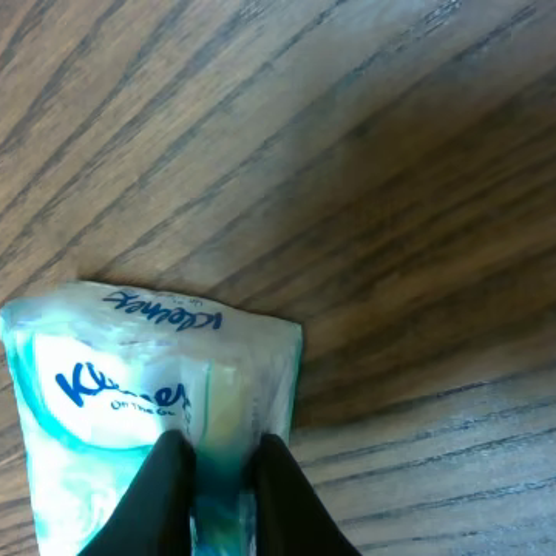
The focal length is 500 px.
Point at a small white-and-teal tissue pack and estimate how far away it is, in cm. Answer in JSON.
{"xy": [138, 362], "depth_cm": 8.3}
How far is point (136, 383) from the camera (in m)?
0.084
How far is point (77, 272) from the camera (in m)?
0.110
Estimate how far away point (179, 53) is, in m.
0.088
